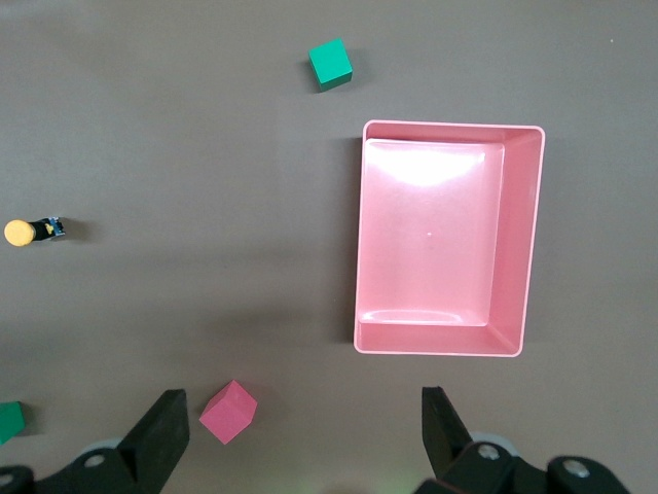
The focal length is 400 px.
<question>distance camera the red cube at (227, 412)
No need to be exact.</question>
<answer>624 mm</answer>
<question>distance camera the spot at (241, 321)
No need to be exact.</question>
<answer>669 mm</answer>
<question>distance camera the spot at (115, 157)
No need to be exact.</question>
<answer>628 mm</answer>
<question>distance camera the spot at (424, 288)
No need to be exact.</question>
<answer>655 mm</answer>
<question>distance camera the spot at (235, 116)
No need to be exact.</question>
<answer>618 mm</answer>
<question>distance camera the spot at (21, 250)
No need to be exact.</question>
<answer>652 mm</answer>
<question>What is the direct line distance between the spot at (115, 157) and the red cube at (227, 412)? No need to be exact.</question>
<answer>440 mm</answer>
